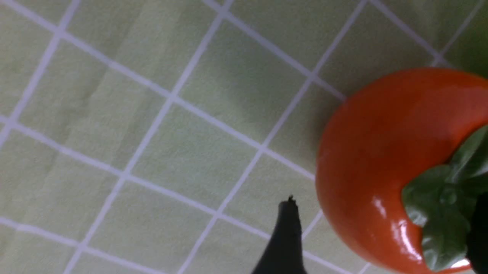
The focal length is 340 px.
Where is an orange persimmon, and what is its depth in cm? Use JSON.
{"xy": [398, 128], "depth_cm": 11.1}
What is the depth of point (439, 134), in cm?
10.7
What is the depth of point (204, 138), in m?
0.15
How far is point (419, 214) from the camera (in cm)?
10.8
